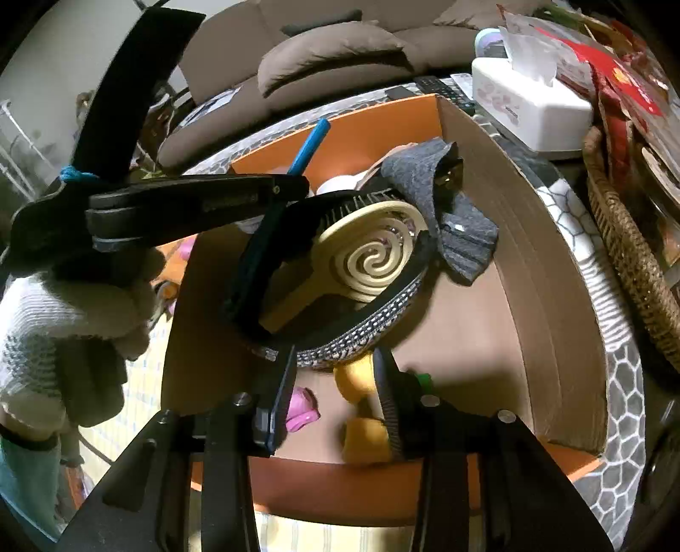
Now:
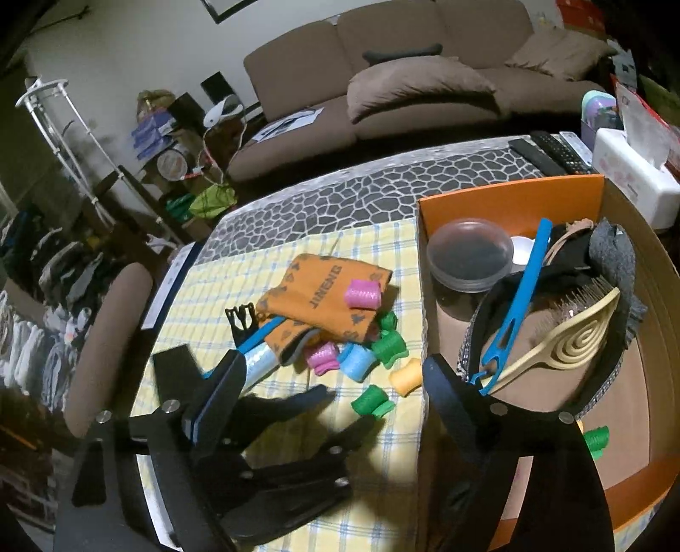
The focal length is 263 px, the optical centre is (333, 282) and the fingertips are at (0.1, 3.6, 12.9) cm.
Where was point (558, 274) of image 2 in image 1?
[340, 198]
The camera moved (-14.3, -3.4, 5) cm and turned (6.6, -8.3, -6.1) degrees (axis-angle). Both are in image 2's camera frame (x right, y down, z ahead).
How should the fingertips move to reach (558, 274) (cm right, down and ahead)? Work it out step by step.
Match in image 1: (340, 198)
Lens distortion: too large to triangulate
Depth by eye ≈ 15.5 cm
Right of the camera ≈ 18.3 cm
Down from the camera ≈ -0.6 cm
From the fingertips = (right, down, depth) - fingertips = (18.3, -0.6, 15.5) - (0.1, 3.6, 12.9) = (18.2, -4.2, 2.6) cm
Between the fingers? no
